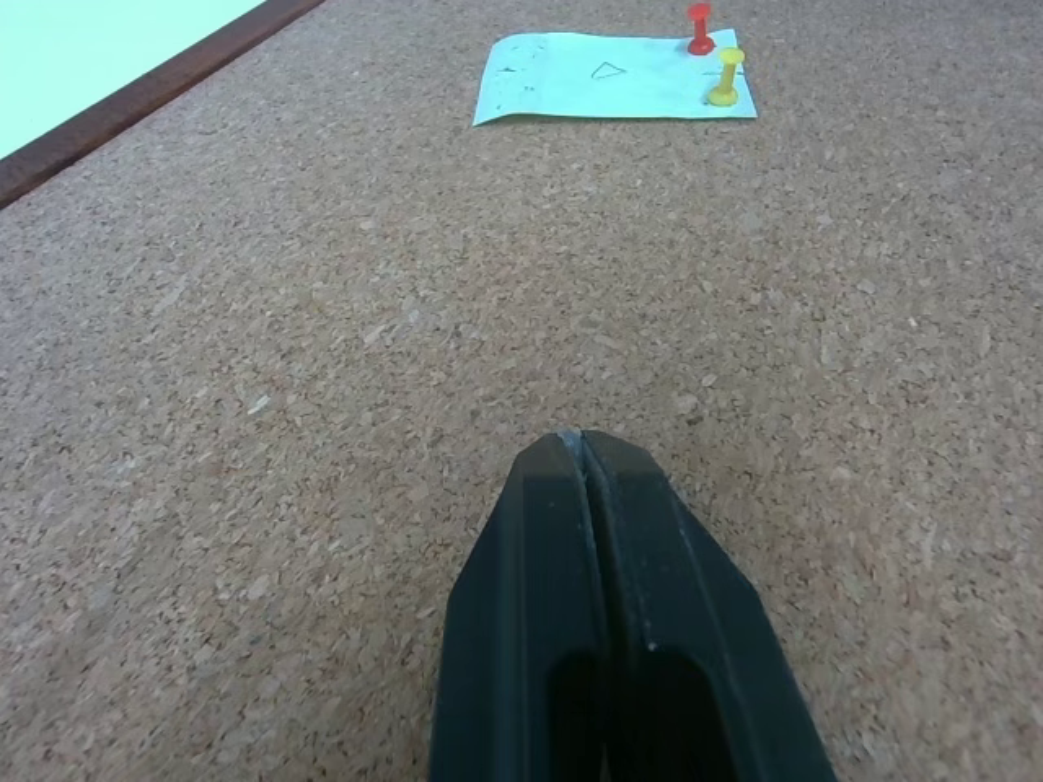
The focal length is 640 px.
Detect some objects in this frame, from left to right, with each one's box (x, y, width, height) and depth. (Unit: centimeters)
light blue paper: [474, 29, 282, 96]; 18.4 cm
yellow push pin: [707, 47, 38, 61]; 16.7 cm

